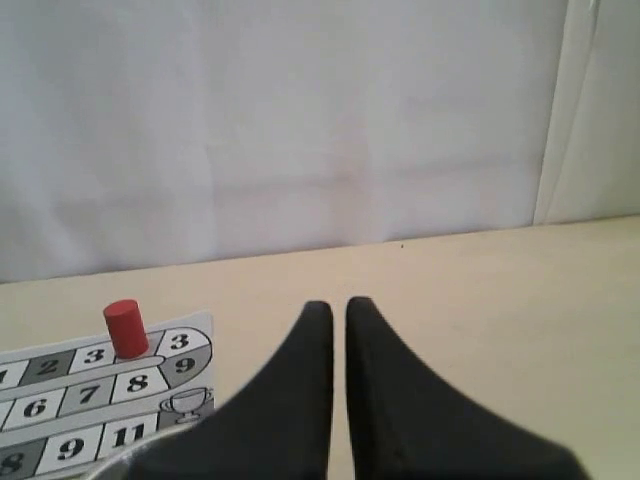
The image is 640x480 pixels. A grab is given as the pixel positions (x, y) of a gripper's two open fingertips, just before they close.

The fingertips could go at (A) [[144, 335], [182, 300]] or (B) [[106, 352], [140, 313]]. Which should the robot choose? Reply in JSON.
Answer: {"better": "B", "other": "slips"}

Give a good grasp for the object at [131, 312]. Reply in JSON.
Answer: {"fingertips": [[99, 340], [153, 323]]}

